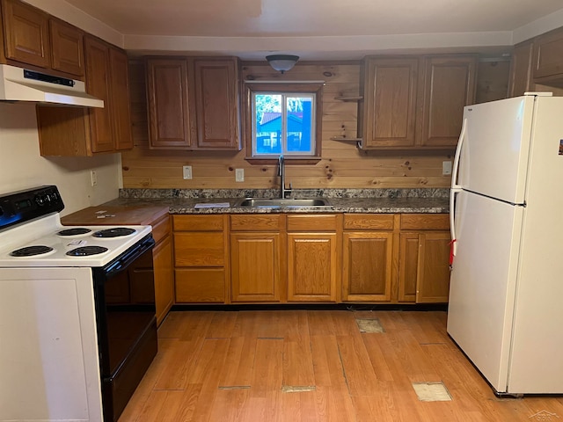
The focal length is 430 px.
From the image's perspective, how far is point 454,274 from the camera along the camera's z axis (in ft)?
9.56

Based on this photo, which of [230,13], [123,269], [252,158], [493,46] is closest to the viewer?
[123,269]

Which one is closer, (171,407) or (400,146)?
(171,407)

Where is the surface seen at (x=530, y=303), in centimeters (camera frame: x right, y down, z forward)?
(131, 49, 226)

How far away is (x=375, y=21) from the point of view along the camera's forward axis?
285 cm

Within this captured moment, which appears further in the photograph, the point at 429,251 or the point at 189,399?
the point at 429,251

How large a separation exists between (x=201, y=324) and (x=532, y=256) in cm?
227

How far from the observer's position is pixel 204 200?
149 inches

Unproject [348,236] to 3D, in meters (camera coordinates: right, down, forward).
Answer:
(0.53, 0.20, 3.36)

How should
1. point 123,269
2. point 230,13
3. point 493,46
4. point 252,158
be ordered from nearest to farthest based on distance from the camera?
point 123,269 < point 230,13 < point 493,46 < point 252,158

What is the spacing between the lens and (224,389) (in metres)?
2.46

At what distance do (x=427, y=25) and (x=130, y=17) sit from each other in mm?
1979

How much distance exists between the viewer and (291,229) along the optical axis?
11.0 feet

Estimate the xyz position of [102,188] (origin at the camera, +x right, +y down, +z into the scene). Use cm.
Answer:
(-147, -18, 354)

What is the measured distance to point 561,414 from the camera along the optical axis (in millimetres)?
2221

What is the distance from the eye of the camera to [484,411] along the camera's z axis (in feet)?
7.38

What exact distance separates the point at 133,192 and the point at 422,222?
2498 millimetres

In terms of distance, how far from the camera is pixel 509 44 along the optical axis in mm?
3154

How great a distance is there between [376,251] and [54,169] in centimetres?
238

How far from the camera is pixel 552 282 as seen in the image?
2244 millimetres

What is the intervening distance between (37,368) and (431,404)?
78.1 inches

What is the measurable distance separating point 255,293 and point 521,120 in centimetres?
221
